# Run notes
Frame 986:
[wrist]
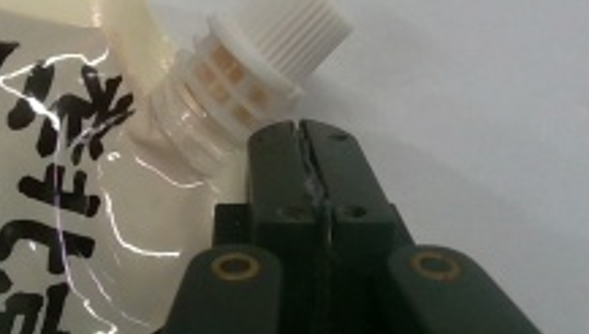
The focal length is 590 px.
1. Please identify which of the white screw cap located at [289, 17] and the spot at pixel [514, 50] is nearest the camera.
the white screw cap located at [289, 17]
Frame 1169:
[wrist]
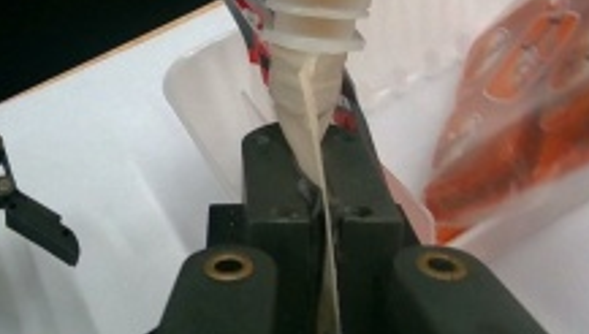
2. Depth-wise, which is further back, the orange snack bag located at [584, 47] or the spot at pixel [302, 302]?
the orange snack bag located at [584, 47]
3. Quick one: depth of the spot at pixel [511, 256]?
approx. 29.3 cm
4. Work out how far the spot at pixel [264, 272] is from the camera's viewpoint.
approx. 7.1 cm
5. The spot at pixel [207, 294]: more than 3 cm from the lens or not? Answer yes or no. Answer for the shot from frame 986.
yes
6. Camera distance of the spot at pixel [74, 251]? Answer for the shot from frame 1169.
approx. 27.0 cm
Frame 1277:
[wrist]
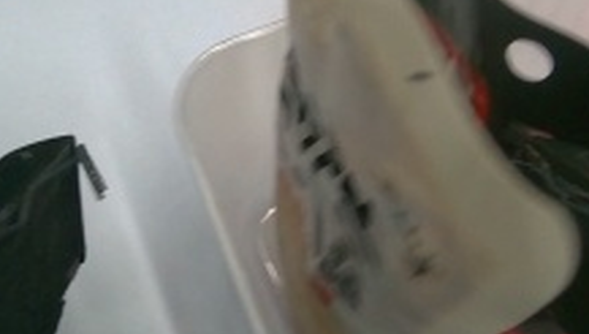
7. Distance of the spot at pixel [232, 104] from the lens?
approx. 18.3 cm
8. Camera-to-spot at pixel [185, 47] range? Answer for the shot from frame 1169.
approx. 45.5 cm
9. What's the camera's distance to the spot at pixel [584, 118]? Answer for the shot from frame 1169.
approx. 22.3 cm
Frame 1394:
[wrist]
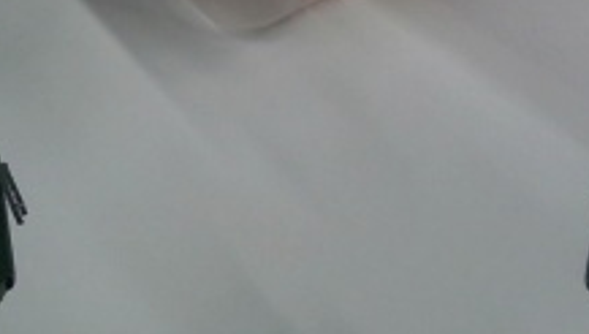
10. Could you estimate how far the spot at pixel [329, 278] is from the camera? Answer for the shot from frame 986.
approx. 7.9 cm
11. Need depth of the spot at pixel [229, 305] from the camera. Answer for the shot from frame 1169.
approx. 6.5 cm
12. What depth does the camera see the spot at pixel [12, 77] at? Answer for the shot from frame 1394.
approx. 21.7 cm
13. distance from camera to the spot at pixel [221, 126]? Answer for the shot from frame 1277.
approx. 18.3 cm
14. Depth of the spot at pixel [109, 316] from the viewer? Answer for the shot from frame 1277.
approx. 22.1 cm
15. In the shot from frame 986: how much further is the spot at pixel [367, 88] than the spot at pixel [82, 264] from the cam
approx. 3.0 cm
